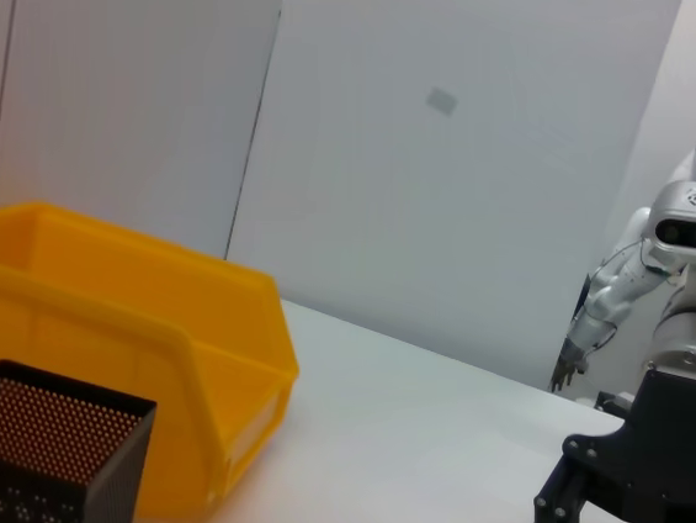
what is distance between the point at [70, 84] and the point at [683, 75]
(Unit: millimetres) No need to be exact. Just the number. 2205
Give me the range from the camera to the point at [604, 98]. (Unit: millimetres) No need to be exact. Just the number. 783
Which of the point at [556, 281] and the point at [70, 84] is the camera farther from? point at [556, 281]
Now determine: the point at [214, 354] or the point at [505, 42], which is farther from the camera? point at [505, 42]
Which object has the greater depth, the point at [344, 426] or the point at [683, 75]? point at [683, 75]
